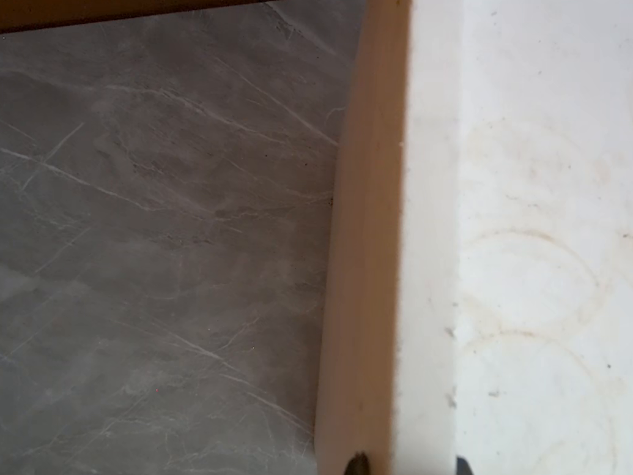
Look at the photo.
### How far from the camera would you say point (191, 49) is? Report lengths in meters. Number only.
0.402

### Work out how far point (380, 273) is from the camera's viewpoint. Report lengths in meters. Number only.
0.095

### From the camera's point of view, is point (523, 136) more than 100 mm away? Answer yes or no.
Yes.

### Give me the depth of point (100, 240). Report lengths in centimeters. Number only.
36.9

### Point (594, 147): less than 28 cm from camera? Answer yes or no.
Yes.

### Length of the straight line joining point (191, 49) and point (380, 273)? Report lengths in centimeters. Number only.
36.7

